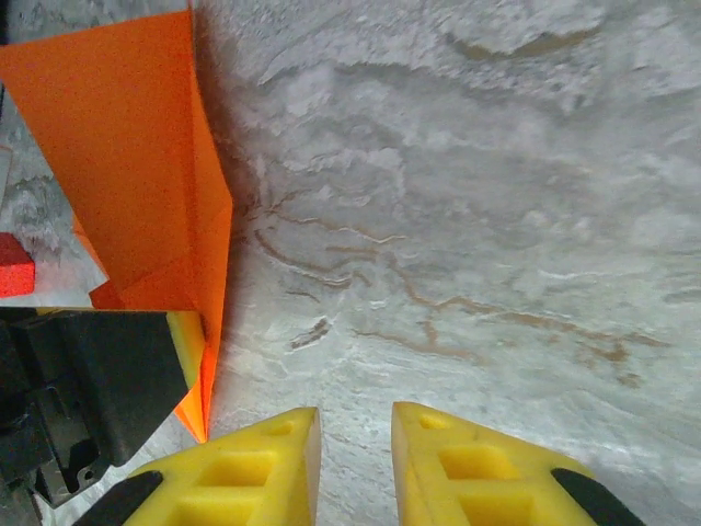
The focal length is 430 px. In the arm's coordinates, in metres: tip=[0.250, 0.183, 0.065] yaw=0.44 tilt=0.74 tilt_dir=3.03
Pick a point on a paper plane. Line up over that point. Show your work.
Paper plane: at (131, 164)
Going straight down, the gripper lands at: (457, 364)
Offset right in the picture ≈ -0.142 m
Offset up in the picture ≈ 0.074 m
Picture right, in the arm's axes = (cos(yaw), sin(yaw)) = (cos(0.44), sin(0.44)) = (0.905, 0.426)
Picture up, in the arm's axes = (-sin(yaw), cos(yaw)) = (-0.426, 0.905)
Move = offset right × picture right + offset up × picture up = -0.142 × (0.905, 0.426) + 0.074 × (-0.426, 0.905) = (-0.160, 0.006) m
Target = tip + move = (0.250, 0.183) + (-0.160, 0.006) = (0.090, 0.189) m
Distance to move = √((-0.160)² + 0.006²) = 0.160 m
Already lined up (within 0.02 m)? 0.160 ≥ 0.02, so no
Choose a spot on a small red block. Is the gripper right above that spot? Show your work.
Small red block: at (13, 266)
Going straight down, the gripper lands at: (457, 364)
Offset right in the picture ≈ -0.361 m
Offset up in the picture ≈ 0.018 m
Picture right, in the arm's axes = (cos(yaw), sin(yaw)) = (cos(0.44), sin(0.44)) = (0.905, 0.426)
Picture up, in the arm's axes = (-sin(yaw), cos(yaw)) = (-0.426, 0.905)
Move = offset right × picture right + offset up × picture up = -0.361 × (0.905, 0.426) + 0.018 × (-0.426, 0.905) = (-0.334, -0.137) m
Target = tip + move = (0.250, 0.183) + (-0.334, -0.137) = (-0.084, 0.046) m
Distance to move = √((-0.334)² + (-0.137)²) = 0.361 m
Lined up (within 0.02 m)? 0.361 ≥ 0.02, so no
